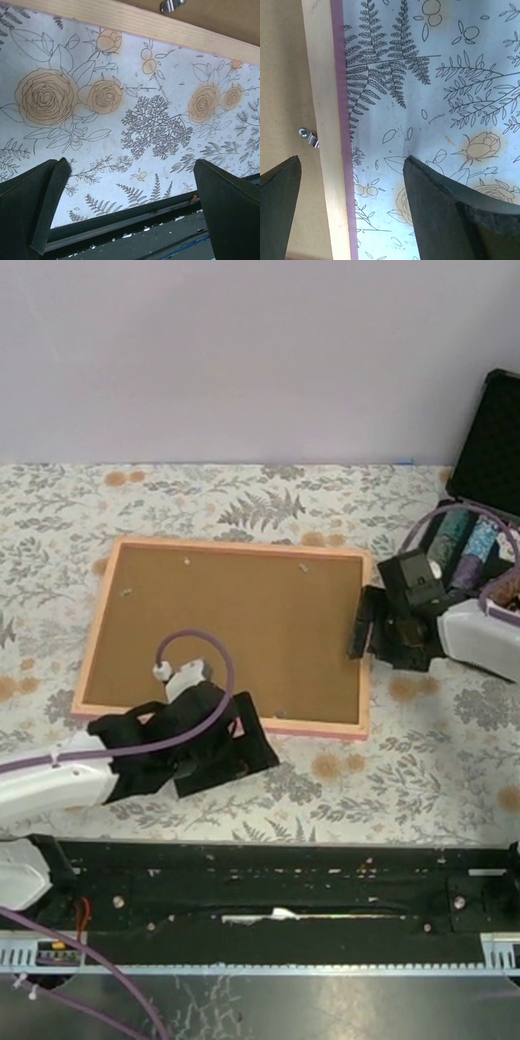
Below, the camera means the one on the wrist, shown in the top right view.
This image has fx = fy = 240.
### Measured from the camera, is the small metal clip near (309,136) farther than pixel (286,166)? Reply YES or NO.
YES.

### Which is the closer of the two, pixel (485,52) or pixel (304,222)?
Pixel (485,52).

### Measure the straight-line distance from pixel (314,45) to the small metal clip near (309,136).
6 centimeters.

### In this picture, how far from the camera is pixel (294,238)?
20 centimeters.

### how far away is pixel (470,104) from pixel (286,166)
11 centimeters.

